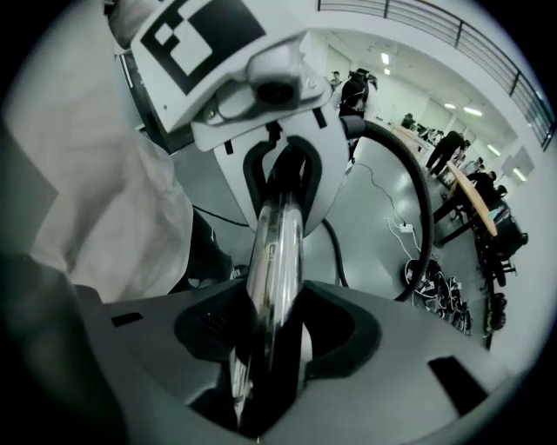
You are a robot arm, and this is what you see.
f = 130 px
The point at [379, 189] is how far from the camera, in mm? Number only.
1449
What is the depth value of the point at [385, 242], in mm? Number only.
1041
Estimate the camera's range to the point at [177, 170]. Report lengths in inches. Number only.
61.7
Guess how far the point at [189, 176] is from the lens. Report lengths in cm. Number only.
148.2
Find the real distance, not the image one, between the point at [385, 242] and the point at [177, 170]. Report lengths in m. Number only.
2.666
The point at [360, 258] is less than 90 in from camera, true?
yes
